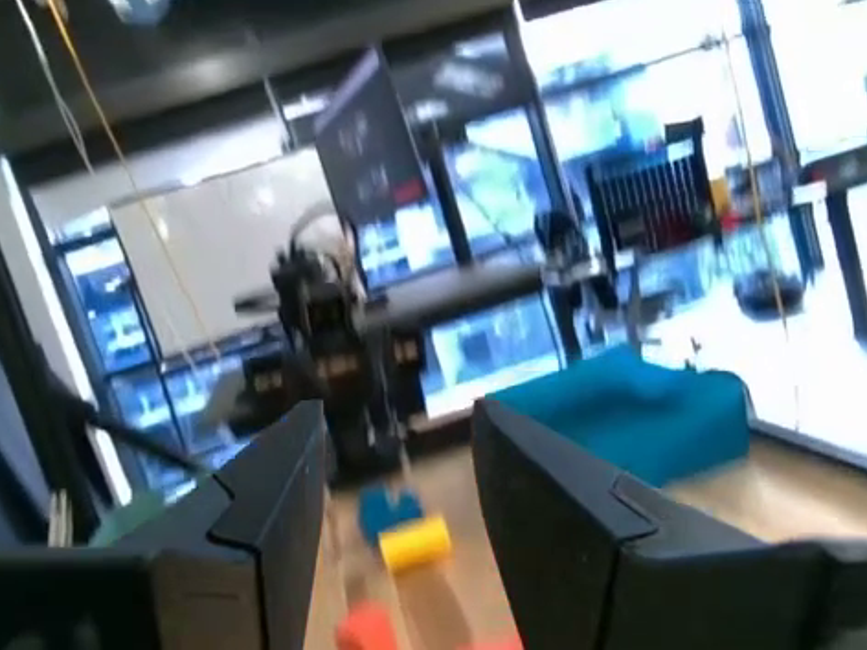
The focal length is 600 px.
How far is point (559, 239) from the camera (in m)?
3.204
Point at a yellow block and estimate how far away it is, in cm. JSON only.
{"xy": [417, 542], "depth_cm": 53.2}
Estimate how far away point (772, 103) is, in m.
3.410
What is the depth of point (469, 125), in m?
3.447
